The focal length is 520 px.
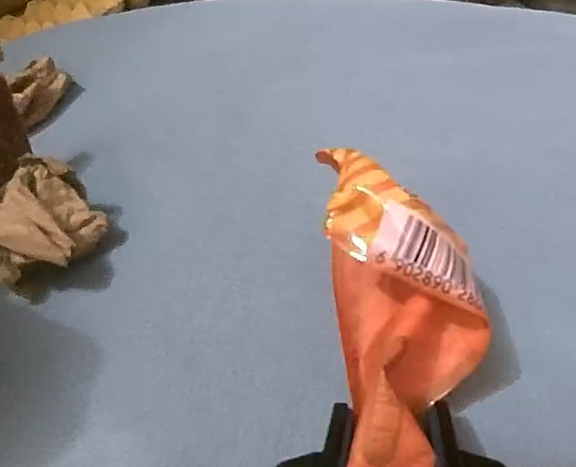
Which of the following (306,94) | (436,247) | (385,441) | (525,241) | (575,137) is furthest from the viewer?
(306,94)

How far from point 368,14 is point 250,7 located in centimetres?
8.0

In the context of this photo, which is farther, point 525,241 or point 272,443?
point 525,241

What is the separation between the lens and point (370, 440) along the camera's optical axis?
9.0 cm

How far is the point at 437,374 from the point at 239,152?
14.1 cm

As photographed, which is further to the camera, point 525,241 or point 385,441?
point 525,241

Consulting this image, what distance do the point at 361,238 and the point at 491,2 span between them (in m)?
0.662

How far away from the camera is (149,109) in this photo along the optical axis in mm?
258

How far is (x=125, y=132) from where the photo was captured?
9.76 inches

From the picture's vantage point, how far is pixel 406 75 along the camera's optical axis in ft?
0.793

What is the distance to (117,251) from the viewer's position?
0.190m

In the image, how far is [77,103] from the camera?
28.4 cm

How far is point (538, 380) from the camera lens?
0.126 meters

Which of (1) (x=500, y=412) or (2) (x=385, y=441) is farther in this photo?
(1) (x=500, y=412)

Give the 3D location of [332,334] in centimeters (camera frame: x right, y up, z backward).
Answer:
(1.3, -3.0, -14.9)

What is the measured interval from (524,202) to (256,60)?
0.546 feet

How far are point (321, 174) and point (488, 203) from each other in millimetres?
64

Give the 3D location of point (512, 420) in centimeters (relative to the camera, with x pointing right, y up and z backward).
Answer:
(5.8, -4.9, -12.0)

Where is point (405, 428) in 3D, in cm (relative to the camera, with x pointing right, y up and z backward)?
(2.2, -3.7, -9.1)

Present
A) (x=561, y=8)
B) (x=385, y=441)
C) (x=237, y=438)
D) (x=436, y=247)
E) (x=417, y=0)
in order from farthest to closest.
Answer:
(x=561, y=8)
(x=417, y=0)
(x=237, y=438)
(x=436, y=247)
(x=385, y=441)

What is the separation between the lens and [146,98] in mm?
268

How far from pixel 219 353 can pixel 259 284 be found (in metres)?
0.027

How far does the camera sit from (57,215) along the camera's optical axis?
0.585ft
